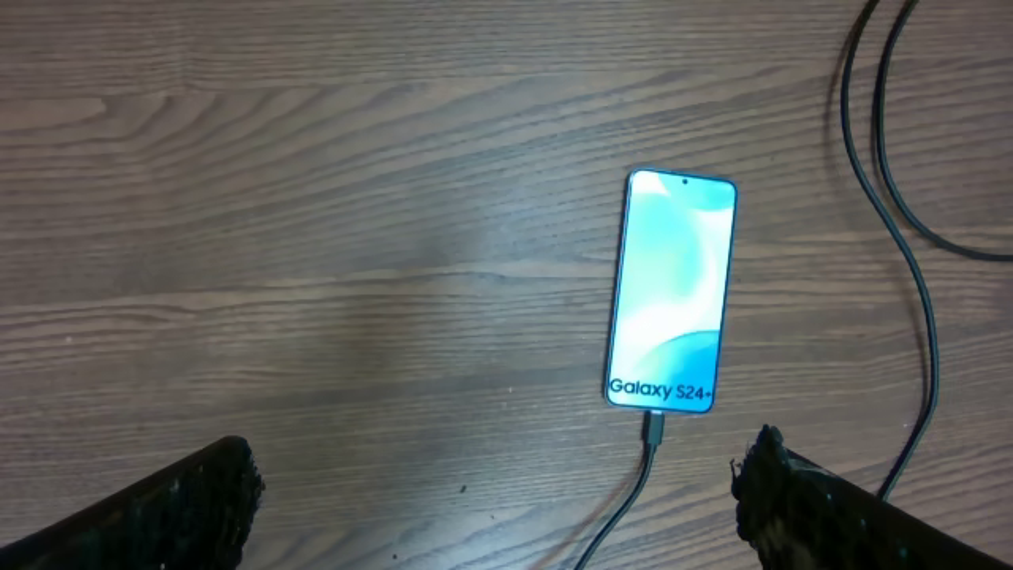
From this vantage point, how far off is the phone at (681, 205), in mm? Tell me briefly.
From the viewpoint of this photo, the phone at (681, 205) is 340 millimeters away.

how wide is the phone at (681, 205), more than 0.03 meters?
yes

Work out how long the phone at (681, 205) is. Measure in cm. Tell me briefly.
The object referred to as the phone at (681, 205) is roughly 15.6 centimeters long.

